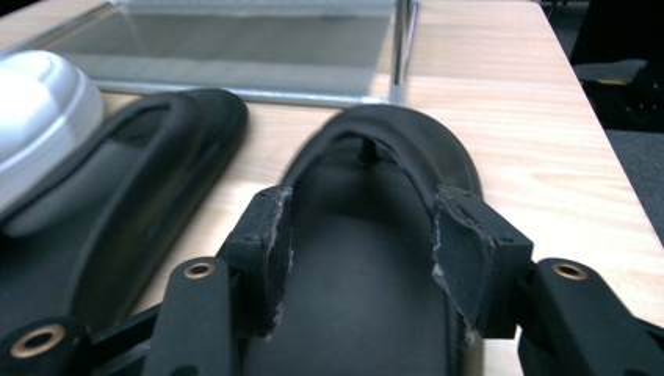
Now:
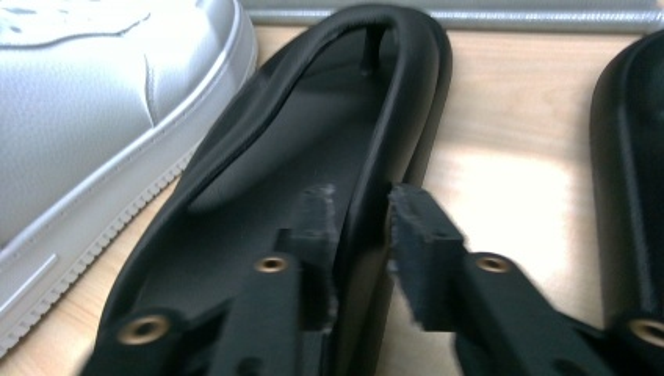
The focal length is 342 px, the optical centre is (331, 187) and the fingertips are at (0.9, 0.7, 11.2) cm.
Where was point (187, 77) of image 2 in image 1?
[23, 135]
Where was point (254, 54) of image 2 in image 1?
[97, 116]
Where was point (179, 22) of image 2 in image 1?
[20, 93]
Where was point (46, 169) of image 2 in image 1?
out of view
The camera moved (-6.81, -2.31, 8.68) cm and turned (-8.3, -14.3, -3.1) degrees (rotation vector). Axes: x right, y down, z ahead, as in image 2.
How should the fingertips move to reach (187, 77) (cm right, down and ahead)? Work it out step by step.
Match in image 1: (23, 135)
Lens distortion: small
Corrected for the turn = (23, 135) rotated by (8.3, 14.3, 3.1) degrees = (148, 83)
Disparity in x = 148 - 187 = -39 px
Pixels from centre = 148 - 331 = -183 px
Depth = (focal length * move right - pixels from centre * move ahead) / disparity = (342 * (-6.81) - (-183) * 8.68) / (-39) = (-2329.02 - (-1588.44)) / (-39) = -740.58 / (-39) = 19.0 cm
Right of the camera = (x - centre x) * depth / focal length = (187 - 331) * 19.0 / 342 = -8.0 cm
Down from the camera = (y - centre y) * depth / focal length = (77 - 187) * 19.0 / 342 = -6.1 cm
From the fingertips = (right, down, depth) - fingertips = (-8.0, -6.1, 19.0) - (0.9, 0.7, 11.2) = (-8.9, -6.8, 7.8) cm
Would the fingertips close on that exact spot? no
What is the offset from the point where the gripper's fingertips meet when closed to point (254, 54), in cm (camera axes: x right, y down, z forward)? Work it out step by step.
Match in image 1: (97, 116)
Lens distortion: small
Corrected for the turn = (97, 116) rotated by (8.3, 14.3, 3.1) degrees = (204, 65)
Disparity in x = 204 - 254 = -50 px
Pixels from centre = 204 - 331 = -127 px
Depth = (focal length * move right - pixels from centre * move ahead) / disparity = (342 * (-6.81) - (-127) * 8.68) / (-50) = (-2329.02 - (-1102.36)) / (-50) = -1226.66 / (-50) = 24.5 cm
Right of the camera = (x - centre x) * depth / focal length = (254 - 331) * 24.5 / 342 = -5.5 cm
Down from the camera = (y - centre y) * depth / focal length = (54 - 187) * 24.5 / 342 = -9.5 cm
From the fingertips = (right, down, depth) - fingertips = (-5.5, -9.5, 24.5) - (0.9, 0.7, 11.2) = (-6.4, -10.2, 13.3) cm
Would the fingertips close on that exact spot? no
